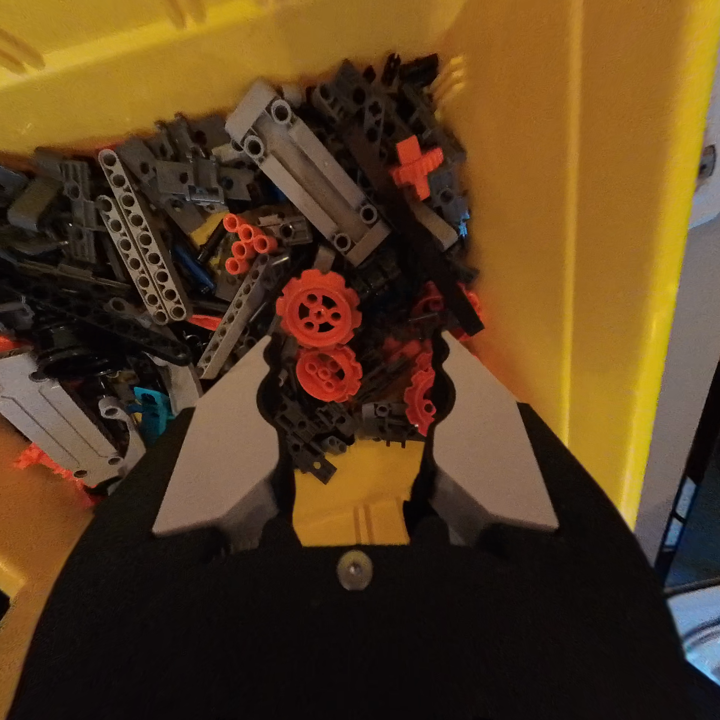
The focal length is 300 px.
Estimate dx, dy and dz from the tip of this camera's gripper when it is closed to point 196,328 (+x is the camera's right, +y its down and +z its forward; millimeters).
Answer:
(-81, -3, 0)

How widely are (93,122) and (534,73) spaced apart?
0.149 meters

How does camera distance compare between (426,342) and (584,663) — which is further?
(426,342)

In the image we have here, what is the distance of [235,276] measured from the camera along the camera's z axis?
14.8 cm

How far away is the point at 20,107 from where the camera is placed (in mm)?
96

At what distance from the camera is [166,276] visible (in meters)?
0.137

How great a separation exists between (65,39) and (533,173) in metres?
0.136

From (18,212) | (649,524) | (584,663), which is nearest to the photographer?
(584,663)

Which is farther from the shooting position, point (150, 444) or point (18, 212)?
point (150, 444)

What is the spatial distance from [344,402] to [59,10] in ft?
0.544

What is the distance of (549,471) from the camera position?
70mm

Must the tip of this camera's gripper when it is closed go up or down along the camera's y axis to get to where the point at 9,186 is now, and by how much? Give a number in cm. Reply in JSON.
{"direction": "up", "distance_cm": 5.5}

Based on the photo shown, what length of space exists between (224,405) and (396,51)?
147 mm

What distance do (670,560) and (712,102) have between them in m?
0.388

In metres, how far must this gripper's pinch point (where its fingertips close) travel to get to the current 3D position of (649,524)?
0.327

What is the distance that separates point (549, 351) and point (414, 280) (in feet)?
0.213

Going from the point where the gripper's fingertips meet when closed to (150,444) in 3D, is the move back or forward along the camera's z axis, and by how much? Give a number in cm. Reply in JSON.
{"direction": "forward", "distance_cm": 2.0}

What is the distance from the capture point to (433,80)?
12.9 cm

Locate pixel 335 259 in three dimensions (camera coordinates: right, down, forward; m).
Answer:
(-0.012, -0.048, 0.144)

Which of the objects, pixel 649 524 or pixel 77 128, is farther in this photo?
pixel 649 524

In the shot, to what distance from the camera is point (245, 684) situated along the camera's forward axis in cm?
3.9

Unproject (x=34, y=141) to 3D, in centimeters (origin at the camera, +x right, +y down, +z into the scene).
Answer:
(-12.1, -8.1, 11.2)

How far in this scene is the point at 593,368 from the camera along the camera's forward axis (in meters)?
0.098

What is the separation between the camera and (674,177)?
0.064 metres

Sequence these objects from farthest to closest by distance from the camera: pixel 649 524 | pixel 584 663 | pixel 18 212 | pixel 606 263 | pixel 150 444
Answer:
pixel 649 524 → pixel 150 444 → pixel 18 212 → pixel 606 263 → pixel 584 663

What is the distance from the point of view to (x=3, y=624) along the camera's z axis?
0.151m

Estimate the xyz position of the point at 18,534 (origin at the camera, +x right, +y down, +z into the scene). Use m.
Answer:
(-0.182, 0.093, 0.161)
